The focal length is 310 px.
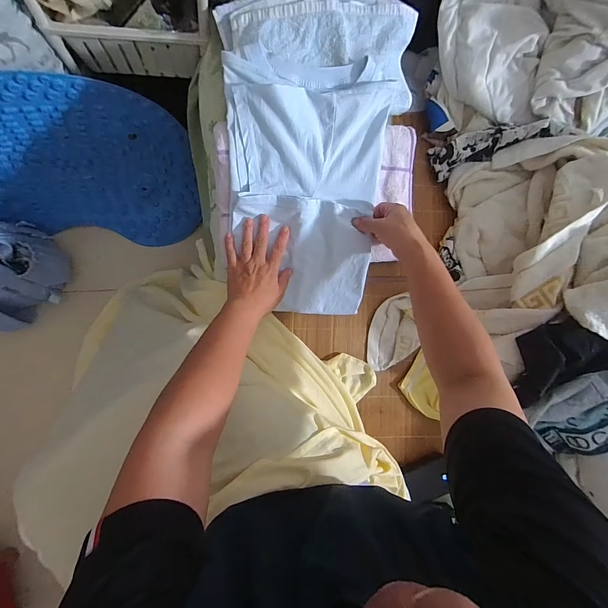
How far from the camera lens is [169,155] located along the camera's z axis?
2.564ft

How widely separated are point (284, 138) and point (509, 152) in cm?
41.1

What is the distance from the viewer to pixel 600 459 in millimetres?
504

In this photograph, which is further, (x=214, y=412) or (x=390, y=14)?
(x=390, y=14)

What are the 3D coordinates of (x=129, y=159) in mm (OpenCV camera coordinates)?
(-431, -355, 757)

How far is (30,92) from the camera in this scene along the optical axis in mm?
544

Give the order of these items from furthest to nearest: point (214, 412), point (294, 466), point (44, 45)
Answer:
point (44, 45), point (294, 466), point (214, 412)

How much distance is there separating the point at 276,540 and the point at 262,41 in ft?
2.123

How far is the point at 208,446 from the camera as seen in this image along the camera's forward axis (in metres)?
0.303

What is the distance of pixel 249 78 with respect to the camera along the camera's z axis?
0.460 m

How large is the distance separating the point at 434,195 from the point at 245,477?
2.025 ft

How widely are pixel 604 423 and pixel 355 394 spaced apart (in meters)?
0.392

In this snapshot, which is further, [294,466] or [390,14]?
[390,14]

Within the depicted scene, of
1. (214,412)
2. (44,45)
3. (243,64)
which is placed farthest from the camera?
(44,45)

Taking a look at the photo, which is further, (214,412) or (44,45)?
(44,45)

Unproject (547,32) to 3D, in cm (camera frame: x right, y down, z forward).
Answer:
(41.1, -45.8, 51.7)

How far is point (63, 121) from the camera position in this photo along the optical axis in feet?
2.023

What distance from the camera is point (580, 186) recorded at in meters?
0.486

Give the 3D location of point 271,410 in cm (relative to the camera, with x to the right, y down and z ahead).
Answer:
(-4.7, 15.7, 45.1)

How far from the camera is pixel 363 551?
0.821ft

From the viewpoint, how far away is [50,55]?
0.533 m

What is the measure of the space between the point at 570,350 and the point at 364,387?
0.332m

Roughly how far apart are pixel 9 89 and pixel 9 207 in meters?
0.390
